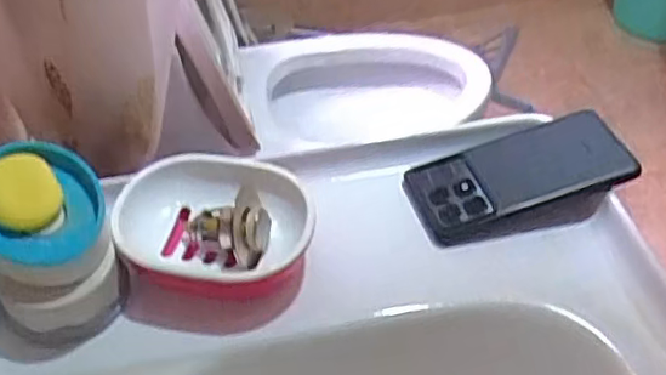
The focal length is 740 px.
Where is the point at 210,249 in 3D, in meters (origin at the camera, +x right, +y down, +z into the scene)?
(-0.088, 0.045, 0.527)

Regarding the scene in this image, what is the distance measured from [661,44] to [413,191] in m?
1.808

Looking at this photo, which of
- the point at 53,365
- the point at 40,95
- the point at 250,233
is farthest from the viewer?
the point at 40,95

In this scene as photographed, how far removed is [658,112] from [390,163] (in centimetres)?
166.0

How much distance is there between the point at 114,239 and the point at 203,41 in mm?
571

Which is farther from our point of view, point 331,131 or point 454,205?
point 331,131

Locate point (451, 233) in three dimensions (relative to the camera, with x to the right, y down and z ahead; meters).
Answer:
(0.088, 0.034, 0.553)

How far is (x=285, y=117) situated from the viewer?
1518mm

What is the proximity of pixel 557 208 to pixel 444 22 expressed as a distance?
1.837m

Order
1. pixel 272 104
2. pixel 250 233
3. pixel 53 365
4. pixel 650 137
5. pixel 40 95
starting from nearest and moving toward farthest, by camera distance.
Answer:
pixel 53 365 < pixel 250 233 < pixel 40 95 < pixel 272 104 < pixel 650 137

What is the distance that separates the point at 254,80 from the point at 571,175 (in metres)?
0.984

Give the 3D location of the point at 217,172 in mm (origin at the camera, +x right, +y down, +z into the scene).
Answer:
(-88, -11, 558)

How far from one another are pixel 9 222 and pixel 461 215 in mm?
324

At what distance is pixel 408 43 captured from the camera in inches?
60.17

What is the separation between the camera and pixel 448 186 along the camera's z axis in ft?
1.909

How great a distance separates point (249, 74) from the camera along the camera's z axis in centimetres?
148.2

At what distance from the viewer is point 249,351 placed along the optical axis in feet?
1.614

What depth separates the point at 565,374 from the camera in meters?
0.533

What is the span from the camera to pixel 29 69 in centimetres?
67.4

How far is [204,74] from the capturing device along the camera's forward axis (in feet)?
3.511

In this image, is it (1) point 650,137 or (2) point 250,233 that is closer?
(2) point 250,233

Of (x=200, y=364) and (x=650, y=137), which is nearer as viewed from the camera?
(x=200, y=364)

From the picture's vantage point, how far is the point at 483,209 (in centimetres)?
55.9
